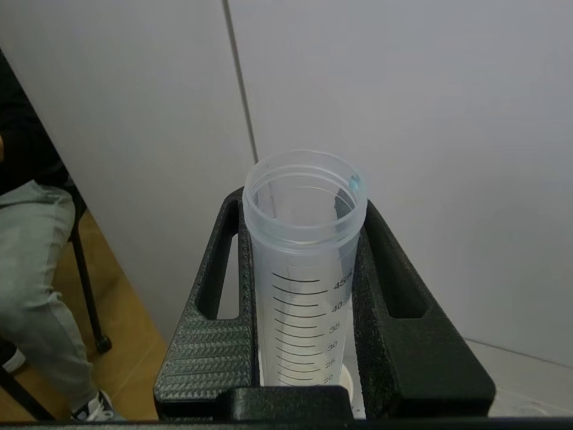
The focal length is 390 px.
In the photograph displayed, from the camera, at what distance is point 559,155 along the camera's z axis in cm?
30.4

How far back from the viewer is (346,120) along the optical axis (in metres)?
0.366

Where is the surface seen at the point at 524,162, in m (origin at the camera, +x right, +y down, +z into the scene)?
(0.193, -0.043, 0.320)

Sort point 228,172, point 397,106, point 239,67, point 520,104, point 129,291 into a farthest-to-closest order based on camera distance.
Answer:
point 129,291 → point 228,172 → point 239,67 → point 397,106 → point 520,104

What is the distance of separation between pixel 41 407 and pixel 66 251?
3.892ft

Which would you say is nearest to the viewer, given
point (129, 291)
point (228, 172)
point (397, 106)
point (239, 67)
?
point (397, 106)

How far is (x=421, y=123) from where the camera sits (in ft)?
1.104

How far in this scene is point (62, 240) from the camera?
49.07 inches

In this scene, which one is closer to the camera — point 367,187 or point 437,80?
point 437,80

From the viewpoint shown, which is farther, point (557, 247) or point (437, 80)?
point (557, 247)

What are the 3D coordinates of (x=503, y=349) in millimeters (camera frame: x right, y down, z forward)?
(259, 161, 472)

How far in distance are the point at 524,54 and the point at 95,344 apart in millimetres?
1766

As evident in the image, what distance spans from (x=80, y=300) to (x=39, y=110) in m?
1.456

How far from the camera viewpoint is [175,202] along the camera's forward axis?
1.932ft

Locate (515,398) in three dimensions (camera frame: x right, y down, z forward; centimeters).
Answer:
(24.0, 19.3, 41.5)

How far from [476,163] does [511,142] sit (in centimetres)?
3.2

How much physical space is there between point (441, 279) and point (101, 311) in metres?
1.690

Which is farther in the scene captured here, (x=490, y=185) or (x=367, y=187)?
(x=367, y=187)

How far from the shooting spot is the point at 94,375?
1474mm

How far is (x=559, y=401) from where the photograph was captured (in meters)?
0.410

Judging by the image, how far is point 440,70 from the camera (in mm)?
302

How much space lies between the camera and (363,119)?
357 mm

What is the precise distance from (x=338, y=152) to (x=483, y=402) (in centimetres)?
34.4
